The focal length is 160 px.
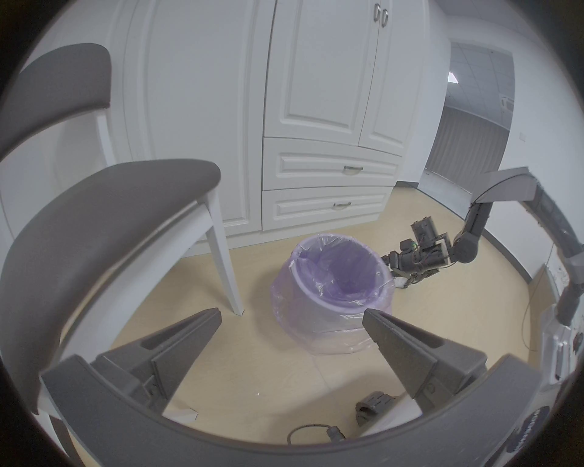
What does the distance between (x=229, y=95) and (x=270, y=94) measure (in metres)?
0.118

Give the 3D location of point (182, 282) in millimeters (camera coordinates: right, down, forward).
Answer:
(-410, 179, 503)

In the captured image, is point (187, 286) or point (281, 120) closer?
point (281, 120)

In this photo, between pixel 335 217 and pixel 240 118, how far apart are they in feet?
2.026

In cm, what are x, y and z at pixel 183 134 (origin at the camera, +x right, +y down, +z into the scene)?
(-30.0, -27.5, 33.7)

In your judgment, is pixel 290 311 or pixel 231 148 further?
pixel 231 148

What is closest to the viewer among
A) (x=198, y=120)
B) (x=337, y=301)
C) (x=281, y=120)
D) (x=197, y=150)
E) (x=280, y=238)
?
(x=337, y=301)

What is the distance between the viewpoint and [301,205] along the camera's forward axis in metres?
0.661

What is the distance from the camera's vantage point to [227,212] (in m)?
0.549

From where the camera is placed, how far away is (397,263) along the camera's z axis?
14.63 inches

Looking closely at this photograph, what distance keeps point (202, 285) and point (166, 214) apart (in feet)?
1.589

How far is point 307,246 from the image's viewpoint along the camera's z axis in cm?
39.2

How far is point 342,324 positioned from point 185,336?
26.5 cm

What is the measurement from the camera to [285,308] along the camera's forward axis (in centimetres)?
31.9

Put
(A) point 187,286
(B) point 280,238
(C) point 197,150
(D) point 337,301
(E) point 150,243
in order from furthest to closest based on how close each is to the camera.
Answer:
1. (B) point 280,238
2. (A) point 187,286
3. (C) point 197,150
4. (D) point 337,301
5. (E) point 150,243

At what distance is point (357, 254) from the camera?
423 mm

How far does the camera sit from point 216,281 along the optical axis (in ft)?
1.755

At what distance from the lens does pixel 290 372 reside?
33.7 centimetres

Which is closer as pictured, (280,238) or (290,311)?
(290,311)

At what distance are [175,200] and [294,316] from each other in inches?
11.17

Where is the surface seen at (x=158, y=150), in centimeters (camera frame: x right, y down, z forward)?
(-37.6, -23.8, 32.7)

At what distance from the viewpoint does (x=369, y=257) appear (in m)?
0.392

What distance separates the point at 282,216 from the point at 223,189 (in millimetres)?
266
